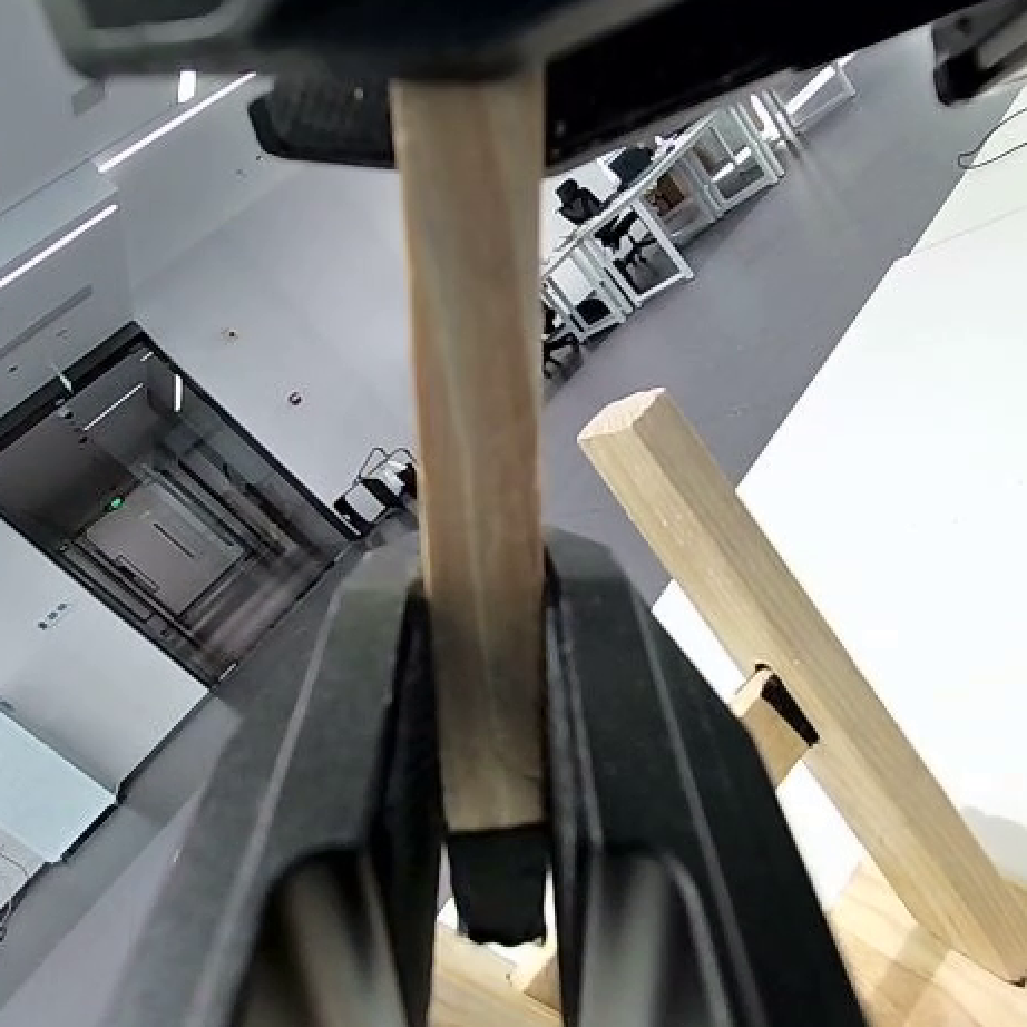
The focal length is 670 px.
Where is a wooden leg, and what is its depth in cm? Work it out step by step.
Location: (642, 448)
Edges: (609, 406), (1024, 977)
Apparent size = sqrt((1024 - 609)^2 + (977 - 406)^2) = 706 px
Real size: about 22.8 cm
Depth = focal length * real size / apparent size = 670 * 22.8 / 706 = 21.6 cm
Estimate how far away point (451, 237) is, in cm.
6.4
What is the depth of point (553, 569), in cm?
7.8
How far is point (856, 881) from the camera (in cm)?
28.4
